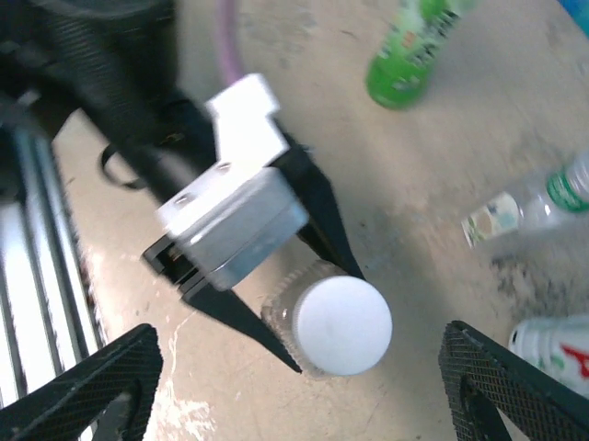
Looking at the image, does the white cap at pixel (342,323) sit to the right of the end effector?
yes
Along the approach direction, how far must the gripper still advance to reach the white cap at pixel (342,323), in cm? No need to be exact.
4 cm
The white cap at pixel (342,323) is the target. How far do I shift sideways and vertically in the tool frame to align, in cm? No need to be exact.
2 cm right, 3 cm down
